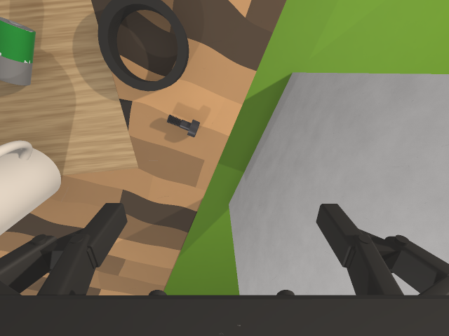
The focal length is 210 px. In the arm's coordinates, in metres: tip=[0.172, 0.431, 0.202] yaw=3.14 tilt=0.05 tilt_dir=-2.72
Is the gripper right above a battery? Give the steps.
Battery: at (16, 52)
Where the gripper would land: (216, 124)
Error right in the picture: about -0.216 m
Error up in the picture: about 0.087 m
Picture right, in the arm's axes = (cos(yaw), sin(yaw)) = (cos(3.14), sin(3.14)) = (-1.000, 0.002)
Picture up, in the arm's axes = (-sin(yaw), cos(yaw)) = (-0.002, -1.000)
Move = error right * picture right + error up * picture up = -0.216 * (-1.000, 0.002) + 0.087 * (-0.002, -1.000) = (0.216, -0.087) m
New position = tip + move = (0.172, 0.431) + (0.216, -0.087) = (0.388, 0.344) m
Length of the move = sqrt(0.216^2 + (-0.087)^2) = 0.233 m
Lined up (within 0.02 m)? 0.233 >= 0.02, so no
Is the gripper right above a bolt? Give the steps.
Bolt: at (184, 125)
Where the gripper would land: (216, 124)
Error right in the picture: about -0.043 m
Error up in the picture: about 0.004 m
Picture right, in the arm's axes = (cos(yaw), sin(yaw)) = (cos(3.14), sin(3.14)) = (-1.000, 0.002)
Picture up, in the arm's axes = (-sin(yaw), cos(yaw)) = (-0.002, -1.000)
Move = error right * picture right + error up * picture up = -0.043 * (-1.000, 0.002) + 0.004 * (-0.002, -1.000) = (0.043, -0.004) m
New position = tip + move = (0.172, 0.431) + (0.043, -0.004) = (0.215, 0.427) m
Length of the move = sqrt(0.043^2 + (-0.004)^2) = 0.043 m
Lined up (within 0.02 m)? 0.043 >= 0.02, so no
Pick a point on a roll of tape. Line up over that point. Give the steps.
Roll of tape: at (110, 41)
Where the gripper would land: (216, 124)
Error right in the picture: about -0.119 m
Error up in the picture: about 0.099 m
Picture right, in the arm's axes = (cos(yaw), sin(yaw)) = (cos(3.14), sin(3.14)) = (-1.000, 0.002)
Picture up, in the arm's axes = (-sin(yaw), cos(yaw)) = (-0.002, -1.000)
Move = error right * picture right + error up * picture up = -0.119 * (-1.000, 0.002) + 0.099 * (-0.002, -1.000) = (0.119, -0.099) m
New position = tip + move = (0.172, 0.431) + (0.119, -0.099) = (0.291, 0.332) m
Length of the move = sqrt(0.119^2 + (-0.099)^2) = 0.155 m
Lined up before moving (within 0.02 m)? 0.155 >= 0.02, so no
